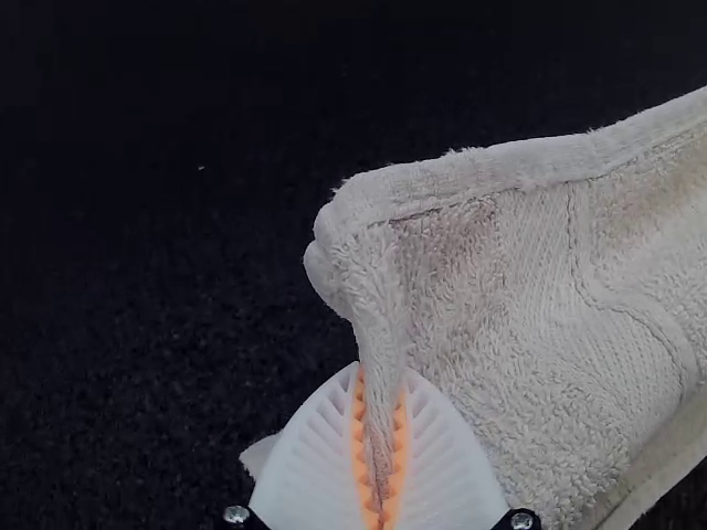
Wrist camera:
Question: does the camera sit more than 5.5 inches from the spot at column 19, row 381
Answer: yes

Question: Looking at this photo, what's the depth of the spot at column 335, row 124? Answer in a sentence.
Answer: The camera is separated from the spot at column 335, row 124 by 25.9 centimetres.

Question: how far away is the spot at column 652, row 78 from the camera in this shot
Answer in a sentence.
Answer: The depth of the spot at column 652, row 78 is 29.1 centimetres.

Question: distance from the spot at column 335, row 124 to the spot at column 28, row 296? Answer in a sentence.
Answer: Between the spot at column 335, row 124 and the spot at column 28, row 296, the distance is 15.4 centimetres.

